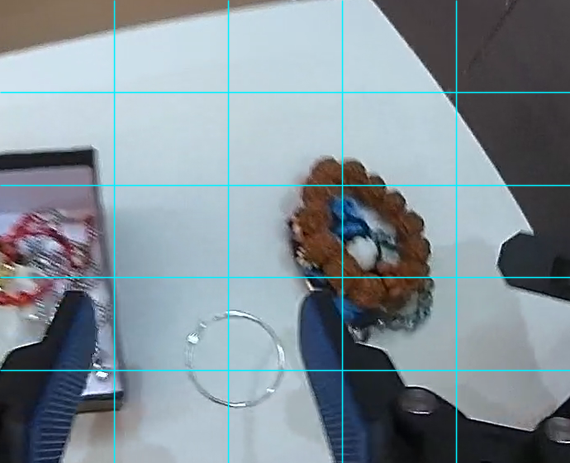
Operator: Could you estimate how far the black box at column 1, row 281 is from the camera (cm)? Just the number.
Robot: 22.3
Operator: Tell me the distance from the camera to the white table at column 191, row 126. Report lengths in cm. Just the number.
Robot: 30.8
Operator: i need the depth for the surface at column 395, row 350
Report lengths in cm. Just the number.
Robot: 28.2
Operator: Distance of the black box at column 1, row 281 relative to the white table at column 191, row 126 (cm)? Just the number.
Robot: 15.0
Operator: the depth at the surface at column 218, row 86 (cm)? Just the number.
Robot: 32.6
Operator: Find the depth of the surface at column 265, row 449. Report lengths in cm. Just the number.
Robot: 23.9
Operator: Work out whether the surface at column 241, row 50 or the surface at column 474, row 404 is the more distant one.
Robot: surface at column 241, row 50
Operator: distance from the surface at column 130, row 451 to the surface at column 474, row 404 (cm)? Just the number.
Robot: 19.5
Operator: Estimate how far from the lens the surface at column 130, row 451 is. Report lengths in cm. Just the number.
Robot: 22.0
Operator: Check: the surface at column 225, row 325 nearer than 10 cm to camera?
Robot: No
